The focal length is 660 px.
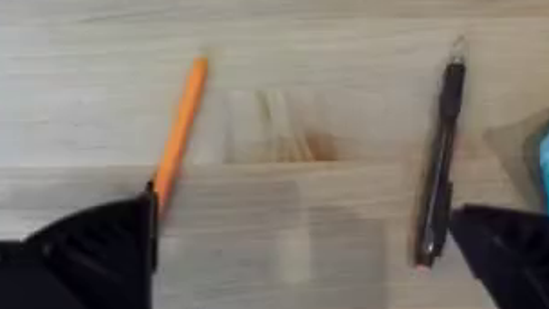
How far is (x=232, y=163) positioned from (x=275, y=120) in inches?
1.55

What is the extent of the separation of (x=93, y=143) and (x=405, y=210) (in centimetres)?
19.9

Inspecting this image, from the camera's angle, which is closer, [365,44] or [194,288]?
[194,288]

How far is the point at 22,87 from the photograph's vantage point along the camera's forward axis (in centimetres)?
39.3

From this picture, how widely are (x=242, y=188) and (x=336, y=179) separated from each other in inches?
2.34

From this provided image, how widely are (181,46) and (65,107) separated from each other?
83 mm

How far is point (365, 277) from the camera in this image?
417 millimetres

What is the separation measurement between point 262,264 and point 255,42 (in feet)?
0.46

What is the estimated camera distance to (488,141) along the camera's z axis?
44.8cm

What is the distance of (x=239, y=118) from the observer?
418 mm

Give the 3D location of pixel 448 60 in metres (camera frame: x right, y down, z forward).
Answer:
(0.110, -0.060, 0.453)

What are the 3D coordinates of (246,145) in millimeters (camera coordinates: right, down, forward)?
(-18, -6, 416)

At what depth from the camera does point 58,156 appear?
390 millimetres

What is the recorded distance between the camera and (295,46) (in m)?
0.43

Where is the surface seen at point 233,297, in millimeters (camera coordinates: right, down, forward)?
(-25, 87, 399)

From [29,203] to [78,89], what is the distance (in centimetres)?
7.7

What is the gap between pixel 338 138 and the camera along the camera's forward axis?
16.88 inches

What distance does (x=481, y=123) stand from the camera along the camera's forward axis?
449 mm

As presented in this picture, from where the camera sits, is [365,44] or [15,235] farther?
[365,44]

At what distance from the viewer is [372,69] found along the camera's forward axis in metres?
0.44
